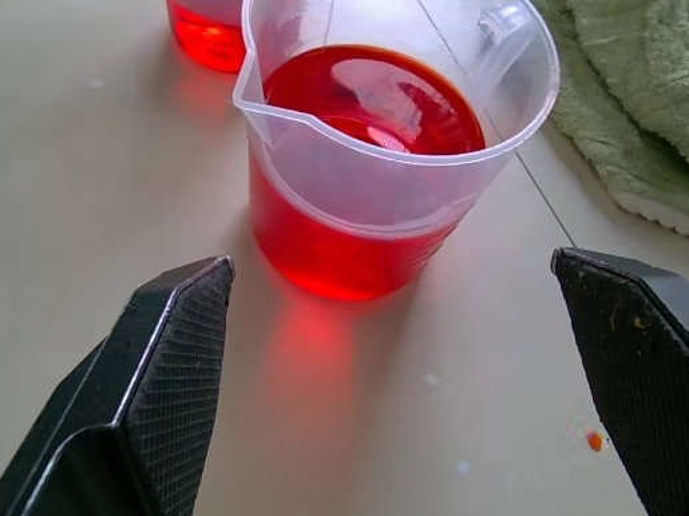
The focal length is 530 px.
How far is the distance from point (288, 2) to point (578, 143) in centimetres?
18.7

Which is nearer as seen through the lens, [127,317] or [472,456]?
[127,317]

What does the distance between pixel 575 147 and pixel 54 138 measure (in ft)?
0.856

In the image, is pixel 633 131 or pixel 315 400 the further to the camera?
pixel 633 131

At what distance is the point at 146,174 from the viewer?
0.240m

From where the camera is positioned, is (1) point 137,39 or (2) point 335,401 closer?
(2) point 335,401

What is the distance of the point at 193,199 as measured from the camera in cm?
24.0

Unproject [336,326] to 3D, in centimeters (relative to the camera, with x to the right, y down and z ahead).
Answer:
(-0.4, 2.9, 22.7)

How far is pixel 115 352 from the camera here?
67 mm

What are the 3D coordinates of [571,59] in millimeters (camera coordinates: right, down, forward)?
(128, -112, 304)

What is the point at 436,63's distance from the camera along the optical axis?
0.206 meters

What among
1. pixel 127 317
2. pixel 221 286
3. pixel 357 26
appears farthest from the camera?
pixel 357 26

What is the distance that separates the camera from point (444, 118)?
0.663ft

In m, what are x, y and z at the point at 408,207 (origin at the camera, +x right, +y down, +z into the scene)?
(0.018, -0.014, 0.155)

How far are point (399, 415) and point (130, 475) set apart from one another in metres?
0.166

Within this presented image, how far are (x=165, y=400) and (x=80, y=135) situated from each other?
0.695 ft

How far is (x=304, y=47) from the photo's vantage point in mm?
191

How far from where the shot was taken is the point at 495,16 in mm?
177

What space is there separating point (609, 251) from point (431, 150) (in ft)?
0.402

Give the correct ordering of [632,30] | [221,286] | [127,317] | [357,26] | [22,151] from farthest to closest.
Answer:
[632,30]
[22,151]
[357,26]
[221,286]
[127,317]

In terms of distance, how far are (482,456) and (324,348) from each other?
2.97 inches

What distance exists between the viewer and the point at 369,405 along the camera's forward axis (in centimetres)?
21.6

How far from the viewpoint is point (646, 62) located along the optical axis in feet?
0.898
